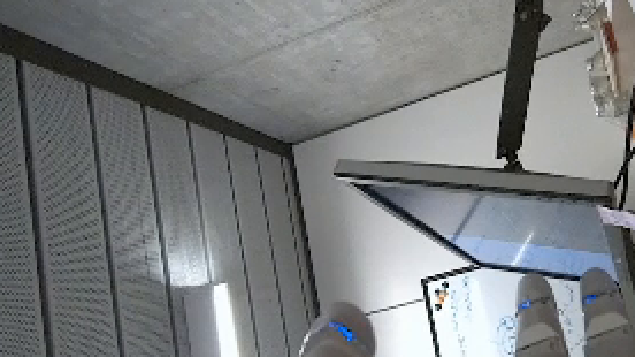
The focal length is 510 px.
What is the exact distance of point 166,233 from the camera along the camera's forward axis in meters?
2.009

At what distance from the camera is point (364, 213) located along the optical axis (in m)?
2.617

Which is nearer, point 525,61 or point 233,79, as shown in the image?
point 525,61

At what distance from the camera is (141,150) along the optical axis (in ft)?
6.624

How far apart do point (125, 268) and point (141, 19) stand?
2.259 feet

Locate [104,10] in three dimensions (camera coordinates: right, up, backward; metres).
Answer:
(-0.545, 0.413, -1.729)

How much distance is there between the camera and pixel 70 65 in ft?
6.174

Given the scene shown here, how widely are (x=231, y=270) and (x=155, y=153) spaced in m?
0.488

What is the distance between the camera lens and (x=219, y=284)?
2152 mm

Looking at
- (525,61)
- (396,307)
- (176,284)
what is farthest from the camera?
(396,307)

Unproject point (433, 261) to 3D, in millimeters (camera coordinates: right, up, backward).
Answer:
(549, -363, -2387)

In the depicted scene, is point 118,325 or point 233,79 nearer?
point 118,325

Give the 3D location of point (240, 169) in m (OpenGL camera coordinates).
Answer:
(-0.302, 0.024, -2.465)

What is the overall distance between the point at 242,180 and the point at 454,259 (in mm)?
994

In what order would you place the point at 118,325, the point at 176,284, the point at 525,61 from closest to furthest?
the point at 525,61 → the point at 118,325 → the point at 176,284

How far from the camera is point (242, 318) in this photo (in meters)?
2.206

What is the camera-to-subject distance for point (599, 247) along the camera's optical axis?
70.3 centimetres

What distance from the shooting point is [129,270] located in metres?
1.837

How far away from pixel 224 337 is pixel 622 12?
5.196 feet

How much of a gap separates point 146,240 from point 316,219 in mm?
985

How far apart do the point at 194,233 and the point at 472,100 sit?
4.336 ft

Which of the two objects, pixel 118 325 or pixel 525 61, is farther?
pixel 118 325

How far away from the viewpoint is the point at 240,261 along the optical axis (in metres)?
2.294
